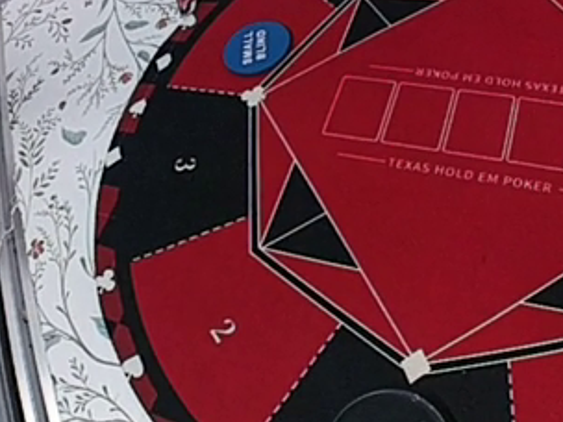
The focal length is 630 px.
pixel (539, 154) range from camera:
32.8 cm
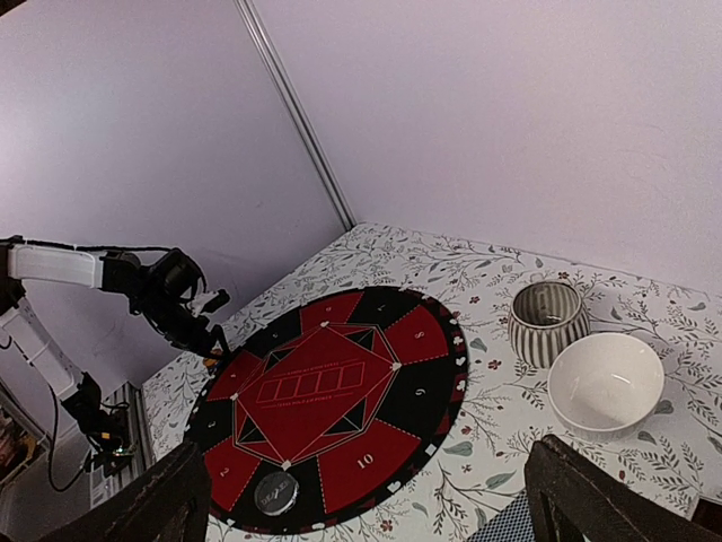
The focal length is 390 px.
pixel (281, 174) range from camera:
94.9 cm
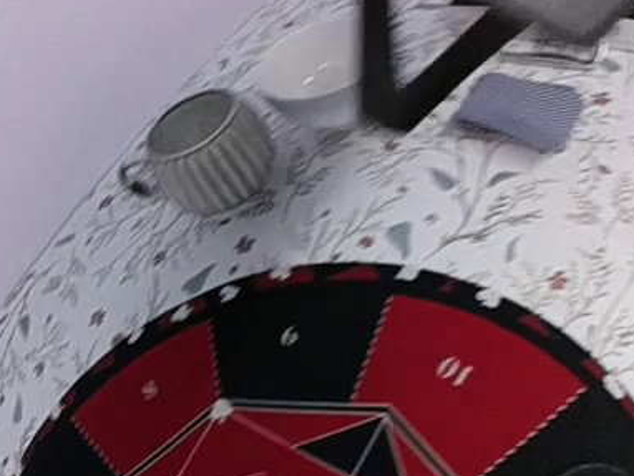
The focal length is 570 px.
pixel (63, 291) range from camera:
48.7 cm
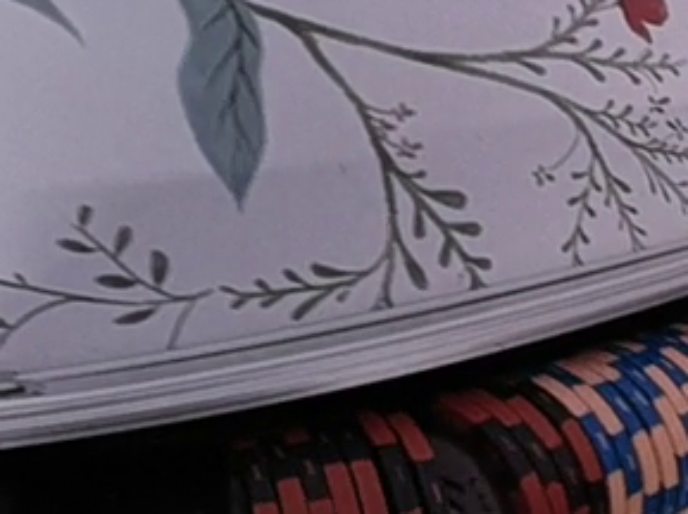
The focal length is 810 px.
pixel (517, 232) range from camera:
15.8 cm
